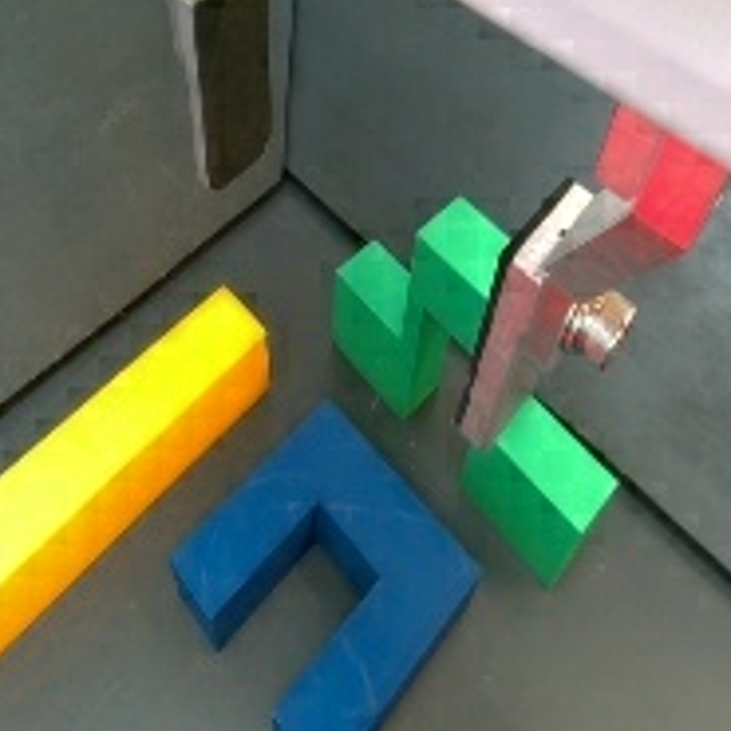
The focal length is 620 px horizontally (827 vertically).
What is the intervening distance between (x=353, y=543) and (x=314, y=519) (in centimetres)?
2.6

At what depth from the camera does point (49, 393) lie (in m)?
0.339

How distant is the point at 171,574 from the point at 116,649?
0.036m

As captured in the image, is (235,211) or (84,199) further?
(235,211)

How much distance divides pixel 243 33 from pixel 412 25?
0.298 metres

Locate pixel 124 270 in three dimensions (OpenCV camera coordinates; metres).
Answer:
(-0.146, -0.043, 0.365)

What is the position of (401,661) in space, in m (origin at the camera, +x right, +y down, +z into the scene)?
(0.015, 0.092, 0.256)

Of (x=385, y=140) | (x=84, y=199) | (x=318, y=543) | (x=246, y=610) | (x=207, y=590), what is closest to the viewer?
(x=207, y=590)

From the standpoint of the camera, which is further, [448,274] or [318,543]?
[318,543]

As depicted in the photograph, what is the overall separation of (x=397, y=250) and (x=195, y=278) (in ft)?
0.427

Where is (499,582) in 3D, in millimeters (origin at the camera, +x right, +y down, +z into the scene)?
(66, 81, 309)

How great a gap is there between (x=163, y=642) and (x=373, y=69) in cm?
29.1

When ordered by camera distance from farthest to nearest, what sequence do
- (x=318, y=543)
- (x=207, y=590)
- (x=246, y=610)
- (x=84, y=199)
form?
(x=84, y=199), (x=318, y=543), (x=246, y=610), (x=207, y=590)

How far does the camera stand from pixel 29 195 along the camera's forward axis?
329mm

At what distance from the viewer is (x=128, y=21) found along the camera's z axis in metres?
0.360

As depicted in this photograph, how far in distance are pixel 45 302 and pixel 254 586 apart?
0.177m

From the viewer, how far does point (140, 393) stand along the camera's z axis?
0.299m

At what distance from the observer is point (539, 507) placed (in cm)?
29.0

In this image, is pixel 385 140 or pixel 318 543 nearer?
pixel 318 543

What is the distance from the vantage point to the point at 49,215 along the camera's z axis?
0.336 metres

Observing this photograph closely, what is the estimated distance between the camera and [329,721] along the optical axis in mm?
241

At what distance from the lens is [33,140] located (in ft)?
1.082

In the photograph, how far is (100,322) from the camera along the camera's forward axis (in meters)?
0.357
